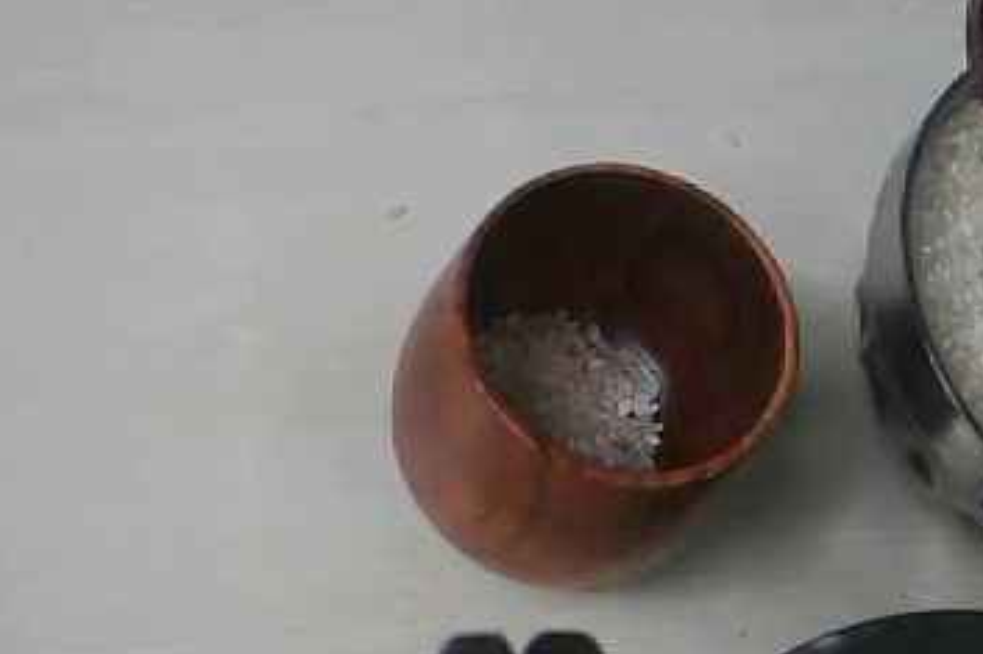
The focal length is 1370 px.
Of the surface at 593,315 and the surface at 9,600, the surface at 9,600 is lower.
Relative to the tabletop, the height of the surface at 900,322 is 6cm.
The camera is 29cm above the tabletop.
